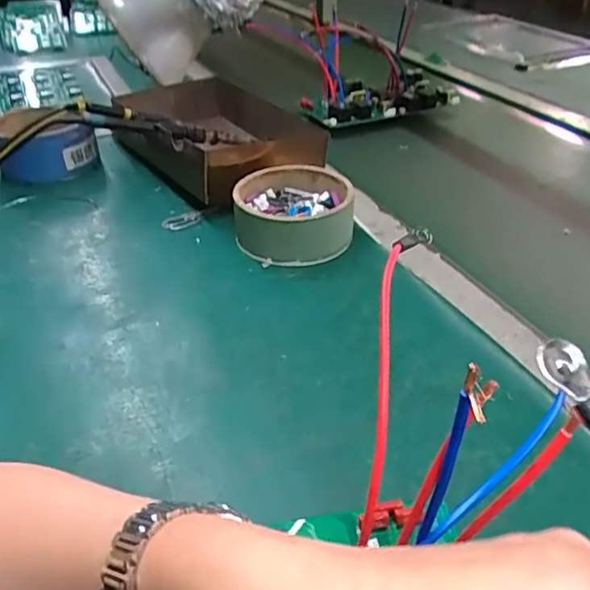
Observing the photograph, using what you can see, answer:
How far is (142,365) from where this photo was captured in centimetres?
46.3

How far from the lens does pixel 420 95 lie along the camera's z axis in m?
0.917

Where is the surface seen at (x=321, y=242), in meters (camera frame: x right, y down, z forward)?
(0.026, -0.052, 0.568)

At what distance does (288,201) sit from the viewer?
2.037 ft

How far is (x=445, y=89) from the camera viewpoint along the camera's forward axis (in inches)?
36.97

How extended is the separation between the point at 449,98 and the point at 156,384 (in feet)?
2.363

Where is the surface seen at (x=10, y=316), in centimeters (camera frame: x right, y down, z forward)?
(-24.5, 1.8, 50.3)

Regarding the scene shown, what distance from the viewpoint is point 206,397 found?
1.409 feet

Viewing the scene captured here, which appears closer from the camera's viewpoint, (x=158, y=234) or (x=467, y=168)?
(x=158, y=234)

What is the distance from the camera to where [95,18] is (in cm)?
147.8

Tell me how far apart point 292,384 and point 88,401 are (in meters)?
0.153

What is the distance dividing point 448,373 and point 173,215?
36.8cm

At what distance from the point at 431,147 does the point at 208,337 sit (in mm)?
493

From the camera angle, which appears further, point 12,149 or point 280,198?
point 12,149

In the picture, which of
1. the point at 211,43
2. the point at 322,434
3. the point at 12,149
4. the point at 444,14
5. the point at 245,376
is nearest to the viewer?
the point at 322,434

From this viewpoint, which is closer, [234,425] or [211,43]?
[234,425]

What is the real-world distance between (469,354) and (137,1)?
742 mm

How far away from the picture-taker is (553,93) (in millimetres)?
1077

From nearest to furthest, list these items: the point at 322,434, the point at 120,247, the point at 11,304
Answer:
1. the point at 322,434
2. the point at 11,304
3. the point at 120,247

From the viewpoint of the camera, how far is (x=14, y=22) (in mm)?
1393

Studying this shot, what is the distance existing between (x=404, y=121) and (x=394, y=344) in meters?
0.508

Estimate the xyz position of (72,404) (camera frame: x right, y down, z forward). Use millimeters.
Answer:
(-165, 81, 431)

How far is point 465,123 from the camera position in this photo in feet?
3.013
